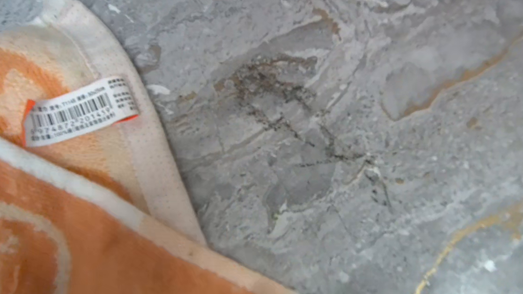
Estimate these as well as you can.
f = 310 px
Prompt: What's the actual width across the white care tag seen at (80,112)? Measure in mm.
Response: 15 mm.

